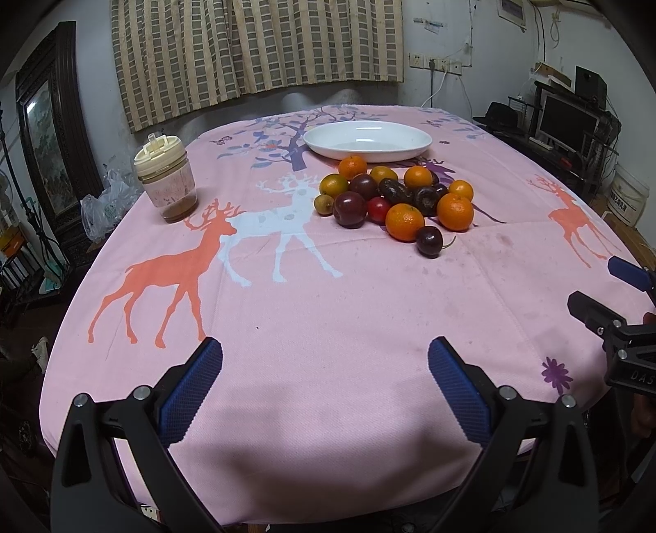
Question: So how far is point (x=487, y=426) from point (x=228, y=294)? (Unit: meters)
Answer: Around 0.223 m.

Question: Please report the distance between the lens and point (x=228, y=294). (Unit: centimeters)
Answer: Around 22.6 cm.

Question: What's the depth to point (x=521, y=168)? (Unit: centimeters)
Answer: Around 38.7 cm.

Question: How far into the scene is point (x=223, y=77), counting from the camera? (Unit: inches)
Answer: Around 30.2 in.

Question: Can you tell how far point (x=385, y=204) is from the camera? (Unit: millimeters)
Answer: Around 273 mm.

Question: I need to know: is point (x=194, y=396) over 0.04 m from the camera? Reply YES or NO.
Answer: YES.

